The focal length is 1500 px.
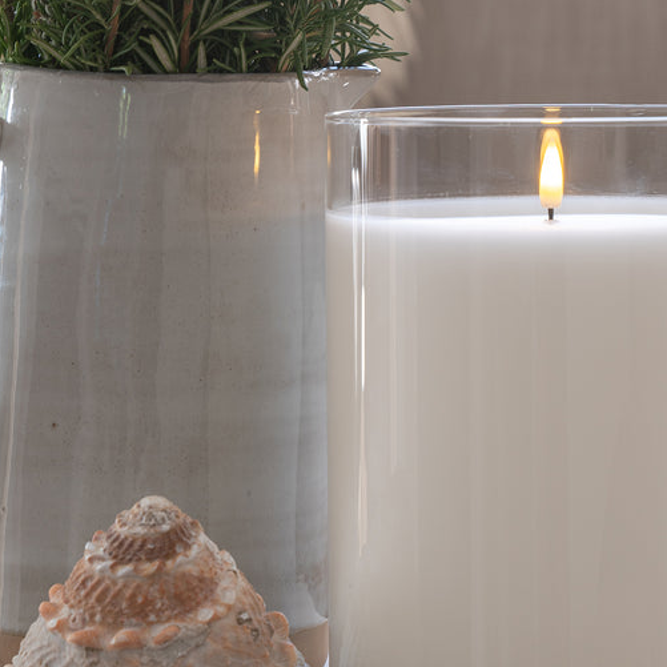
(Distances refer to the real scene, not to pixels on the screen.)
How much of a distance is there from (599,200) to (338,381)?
100 mm

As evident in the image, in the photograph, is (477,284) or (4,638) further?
(4,638)

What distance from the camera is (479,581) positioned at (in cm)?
45

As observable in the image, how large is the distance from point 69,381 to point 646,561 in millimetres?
197

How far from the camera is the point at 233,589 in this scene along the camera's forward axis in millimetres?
459

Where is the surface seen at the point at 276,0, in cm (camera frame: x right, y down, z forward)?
(-2, -11, 51)

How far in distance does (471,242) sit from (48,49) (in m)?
0.16

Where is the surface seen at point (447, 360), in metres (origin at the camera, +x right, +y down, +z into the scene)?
(0.03, 0.01, 0.45)

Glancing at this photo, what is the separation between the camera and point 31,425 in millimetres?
511

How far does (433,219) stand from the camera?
1.47 ft

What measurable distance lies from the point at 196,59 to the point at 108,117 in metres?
0.04

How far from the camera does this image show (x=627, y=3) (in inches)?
60.0

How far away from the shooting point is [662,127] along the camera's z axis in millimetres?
441

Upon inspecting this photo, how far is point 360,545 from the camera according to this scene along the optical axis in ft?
1.56

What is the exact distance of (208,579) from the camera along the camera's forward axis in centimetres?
45

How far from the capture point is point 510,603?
45cm

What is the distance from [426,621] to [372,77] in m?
0.20

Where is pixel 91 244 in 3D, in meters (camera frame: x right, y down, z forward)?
(-0.08, -0.03, 0.50)

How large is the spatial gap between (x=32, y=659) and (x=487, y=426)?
0.51 ft
